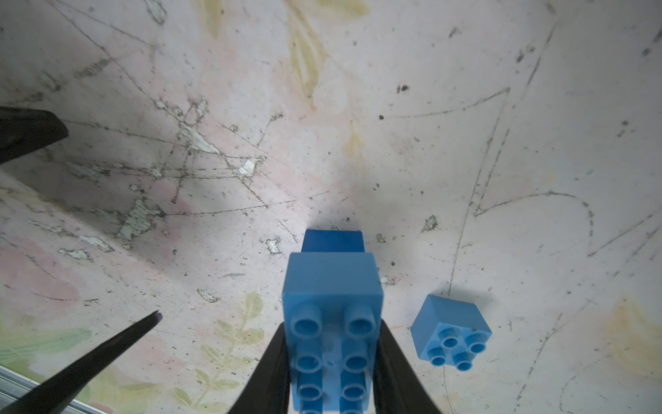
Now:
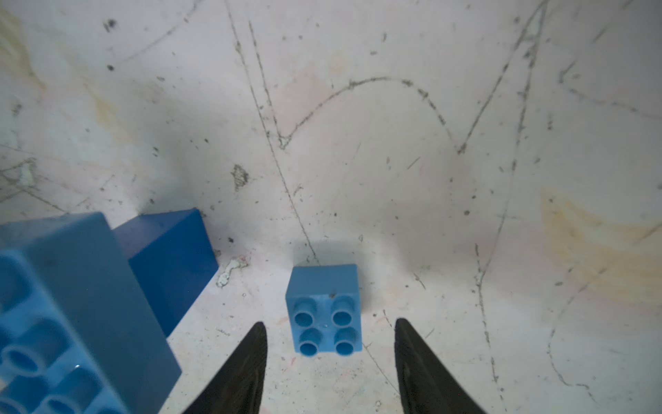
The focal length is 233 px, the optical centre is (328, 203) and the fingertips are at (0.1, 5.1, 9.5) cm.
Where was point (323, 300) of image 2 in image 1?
[465, 331]
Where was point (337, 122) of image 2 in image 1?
[524, 212]
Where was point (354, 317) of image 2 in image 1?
[484, 349]
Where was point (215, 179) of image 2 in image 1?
[410, 220]
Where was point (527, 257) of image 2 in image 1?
[587, 329]
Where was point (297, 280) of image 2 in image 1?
[440, 309]
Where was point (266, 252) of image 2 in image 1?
[414, 279]
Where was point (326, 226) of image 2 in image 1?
[470, 274]
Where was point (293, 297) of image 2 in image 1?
[446, 325]
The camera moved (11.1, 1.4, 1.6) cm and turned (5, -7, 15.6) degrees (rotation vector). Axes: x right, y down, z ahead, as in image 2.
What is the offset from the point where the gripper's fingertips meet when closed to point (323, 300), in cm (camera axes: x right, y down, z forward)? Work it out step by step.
In image 1: (465, 331)
Lens distortion: small
Without the rotation = (465, 331) rotated by (-5, 7, -15.6) degrees = (553, 320)
Disparity in x = 553 - 323 = 230 px
Pixels from centre = 553 - 328 = 225 px
Depth = (focal length * move right - pixels from centre * move ahead) / disparity = (233 * 11.1 - 225 * 1.6) / 230 = (2586.3 - 360) / 230 = 2226.3 / 230 = 9.7 cm
Right of the camera ~ -0.2 cm
Down from the camera ~ 3.8 cm
From the fingertips = (right, down, depth) - fingertips = (-0.2, 3.8, 9.7) - (0.1, 5.1, 9.5) = (-0.3, -1.3, 0.2) cm
Between the fingers? maybe
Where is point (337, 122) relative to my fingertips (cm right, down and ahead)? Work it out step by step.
In image 1: (524, 212)
Lens distortion: small
Without the rotation = (524, 212) rotated by (-5, 7, -15.6) degrees = (575, 171)
Disparity in x = 575 - 337 = 238 px
Pixels from centre = 575 - 328 = 247 px
Depth = (focal length * move right - pixels from centre * move ahead) / disparity = (233 * 11.1 - 247 * 1.6) / 238 = (2586.3 - 395.2) / 238 = 2191.1 / 238 = 9.2 cm
Right of the camera ~ 0.4 cm
Down from the camera ~ -3.0 cm
From the fingertips = (right, down, depth) - fingertips = (0.4, -3.0, 9.2) - (0.1, 5.1, 9.5) = (0.3, -8.1, -0.3) cm
Between the fingers? no
